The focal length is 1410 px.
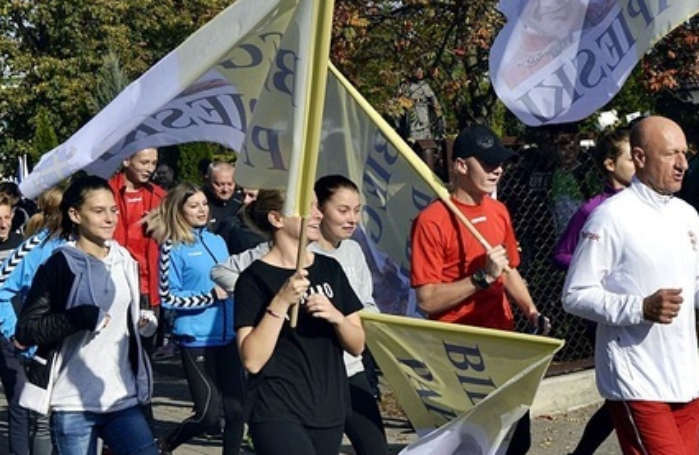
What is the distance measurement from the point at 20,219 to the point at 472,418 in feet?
31.3

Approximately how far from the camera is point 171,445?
845 cm

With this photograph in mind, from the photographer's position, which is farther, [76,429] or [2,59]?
[2,59]

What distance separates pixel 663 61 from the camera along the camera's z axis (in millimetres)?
13296

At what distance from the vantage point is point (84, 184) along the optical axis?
234 inches

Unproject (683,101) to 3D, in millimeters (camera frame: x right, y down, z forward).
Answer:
(3302, -1253, 13913)

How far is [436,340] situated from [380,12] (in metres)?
9.07

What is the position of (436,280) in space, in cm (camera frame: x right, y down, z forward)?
(38, 23, 613)

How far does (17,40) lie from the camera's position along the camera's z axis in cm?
4028

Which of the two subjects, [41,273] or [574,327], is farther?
[574,327]

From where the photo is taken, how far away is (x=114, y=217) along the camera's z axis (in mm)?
6011

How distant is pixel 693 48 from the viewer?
13.0m

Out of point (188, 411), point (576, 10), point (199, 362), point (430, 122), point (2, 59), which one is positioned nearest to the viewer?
point (576, 10)

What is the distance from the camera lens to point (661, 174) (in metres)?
5.32

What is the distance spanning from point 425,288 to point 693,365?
4.16 ft

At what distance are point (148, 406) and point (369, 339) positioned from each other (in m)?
1.16

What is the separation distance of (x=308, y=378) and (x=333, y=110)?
2.03 m

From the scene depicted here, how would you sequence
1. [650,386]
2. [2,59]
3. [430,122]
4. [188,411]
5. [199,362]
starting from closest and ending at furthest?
[650,386] < [199,362] < [188,411] < [430,122] < [2,59]

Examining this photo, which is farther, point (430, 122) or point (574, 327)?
point (430, 122)

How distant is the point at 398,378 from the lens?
5774mm

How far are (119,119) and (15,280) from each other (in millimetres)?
1411

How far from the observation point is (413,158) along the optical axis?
6.29 m

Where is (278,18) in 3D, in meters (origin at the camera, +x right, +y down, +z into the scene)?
(-0.27, -0.80, 5.49)
